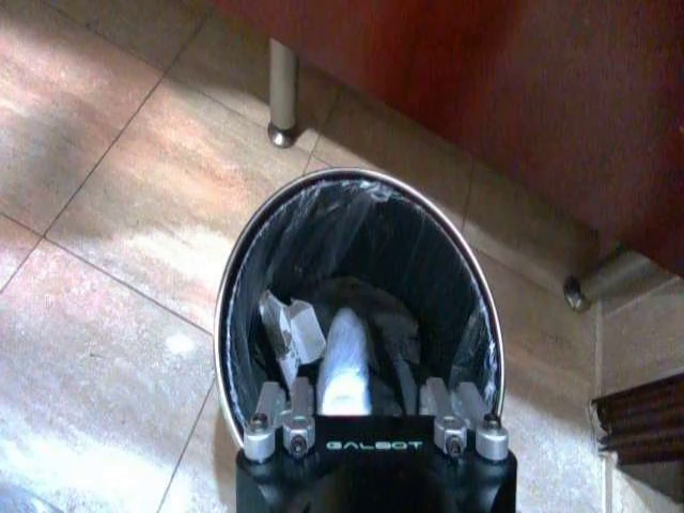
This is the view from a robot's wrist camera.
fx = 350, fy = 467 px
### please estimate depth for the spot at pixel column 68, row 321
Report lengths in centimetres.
Roughly 49.1 centimetres.

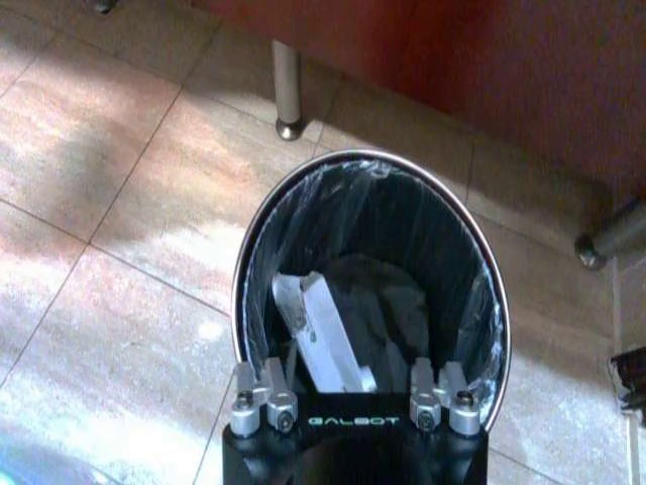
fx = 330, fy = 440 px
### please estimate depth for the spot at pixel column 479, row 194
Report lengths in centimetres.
Roughly 65.5 centimetres.

